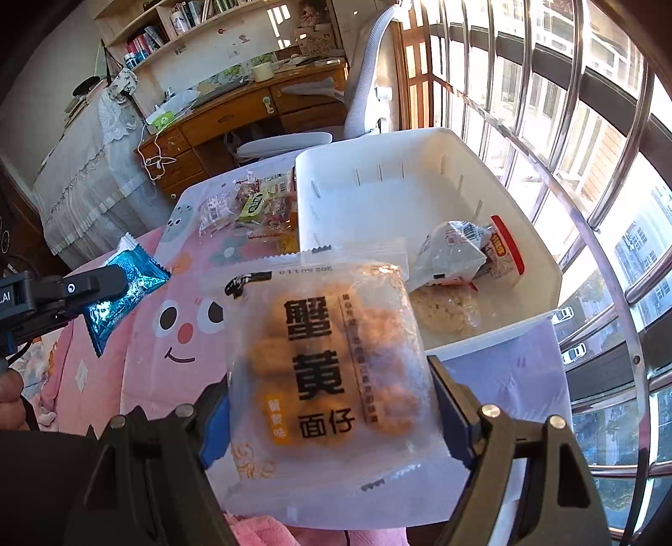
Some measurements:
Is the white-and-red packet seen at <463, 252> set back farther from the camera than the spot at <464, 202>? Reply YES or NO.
NO
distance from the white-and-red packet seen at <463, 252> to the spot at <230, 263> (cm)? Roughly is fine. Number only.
33
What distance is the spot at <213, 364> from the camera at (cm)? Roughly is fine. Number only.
30
